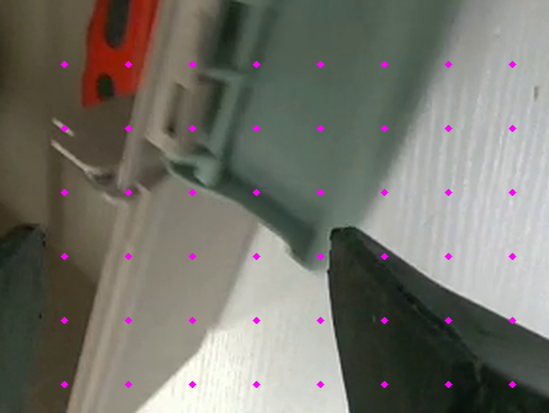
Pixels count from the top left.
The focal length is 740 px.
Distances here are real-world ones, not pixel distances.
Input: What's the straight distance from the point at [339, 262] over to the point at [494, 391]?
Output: 68 mm.
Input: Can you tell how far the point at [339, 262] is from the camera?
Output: 141 mm.
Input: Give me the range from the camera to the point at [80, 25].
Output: 313 mm.
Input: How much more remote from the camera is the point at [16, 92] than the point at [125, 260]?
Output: 150 mm.
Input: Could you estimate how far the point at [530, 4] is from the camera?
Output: 225 mm.
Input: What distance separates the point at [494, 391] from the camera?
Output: 75 mm.
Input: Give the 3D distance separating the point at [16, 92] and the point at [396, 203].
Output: 195 mm.
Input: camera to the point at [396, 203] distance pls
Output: 273 mm.
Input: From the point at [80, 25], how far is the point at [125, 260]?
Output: 153 mm.
